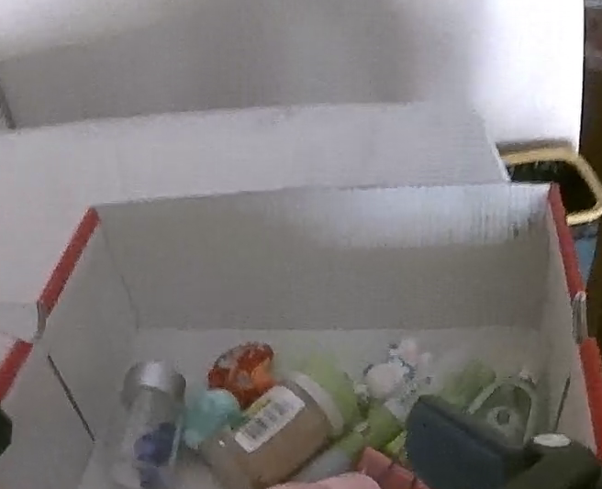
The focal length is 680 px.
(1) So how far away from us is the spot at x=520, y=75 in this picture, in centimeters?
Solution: approx. 132.2 centimeters
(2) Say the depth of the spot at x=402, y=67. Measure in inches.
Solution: approx. 52.8 inches
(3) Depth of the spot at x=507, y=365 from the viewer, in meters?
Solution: approx. 0.396 meters
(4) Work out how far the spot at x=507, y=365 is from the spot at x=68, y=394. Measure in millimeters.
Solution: approx. 258 millimeters
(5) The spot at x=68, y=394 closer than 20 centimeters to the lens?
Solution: no
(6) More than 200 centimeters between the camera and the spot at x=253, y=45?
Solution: no
